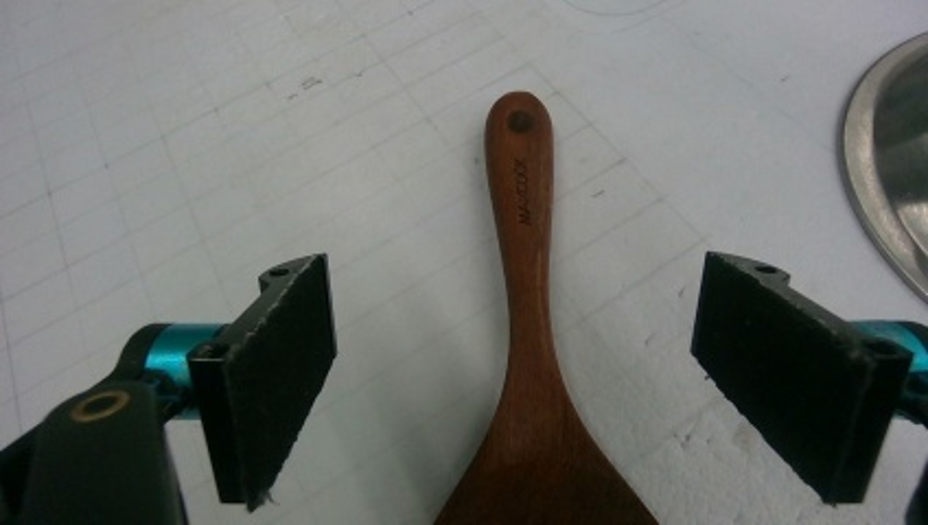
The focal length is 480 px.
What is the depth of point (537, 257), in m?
0.14
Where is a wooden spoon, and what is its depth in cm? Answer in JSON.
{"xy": [543, 477], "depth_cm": 11.9}
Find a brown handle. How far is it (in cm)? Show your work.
Location: (519, 143)
Opposite edges: (497, 225), (550, 225)
Apparent span = 550 - 497 = 53 px
Real span: about 1.6 cm
Distance = focal length * real span / apparent span = 480 * 1.6 / 53 = 14.5 cm
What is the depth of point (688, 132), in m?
0.17
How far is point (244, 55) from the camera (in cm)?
21.1
